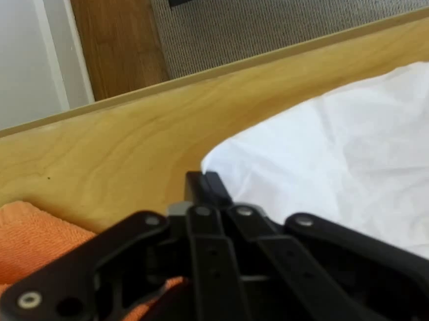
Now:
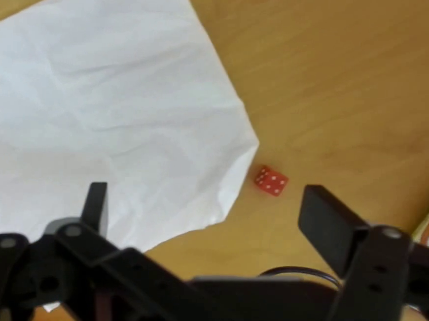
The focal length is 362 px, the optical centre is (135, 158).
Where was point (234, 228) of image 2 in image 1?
out of view
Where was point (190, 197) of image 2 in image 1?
out of view
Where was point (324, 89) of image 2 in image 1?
out of view
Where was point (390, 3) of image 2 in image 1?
out of view
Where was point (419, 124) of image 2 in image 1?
out of view
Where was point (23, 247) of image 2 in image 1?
on the gripper
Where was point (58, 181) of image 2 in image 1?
hidden
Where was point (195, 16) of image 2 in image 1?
out of view
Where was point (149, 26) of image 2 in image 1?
out of view
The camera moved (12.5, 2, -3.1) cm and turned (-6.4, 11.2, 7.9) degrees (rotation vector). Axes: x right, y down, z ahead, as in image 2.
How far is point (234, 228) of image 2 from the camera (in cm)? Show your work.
Same point in image 1: out of view, so can't triangulate
Estimated depth ≈ 27.6 cm
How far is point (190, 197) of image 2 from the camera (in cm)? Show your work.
Same point in image 1: out of view, so can't triangulate
Estimated depth ≈ 26.0 cm
